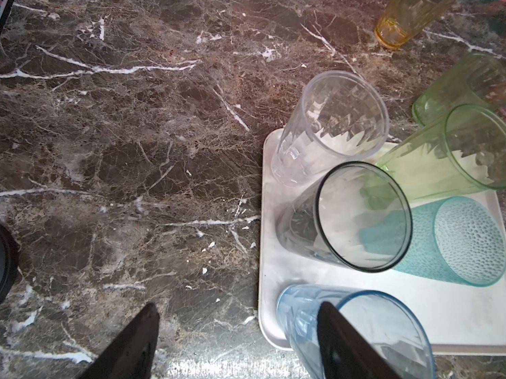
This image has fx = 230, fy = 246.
[request] how far away is the tall translucent green tapered tumbler near (434, 161) from the camera in this shot
In inches, please.
[reply] 8.9 in.
[request] L/R offset to the tall translucent green tapered tumbler near (434, 161) from the tips, in inches?
[reply] Right by 7.7 in.
[request] Compute the up-down displacement of the tray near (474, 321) from the gripper's pointing axis in the gripper's own frame. In inches, please.
[reply] Down by 8.5 in.
[request] What distance separates the tray from the camera, in inches?
[reply] 12.6 in.
[request] Is the tray rightward of where the gripper currently is? Write 1 for yes and 0 for no.
[reply] 1
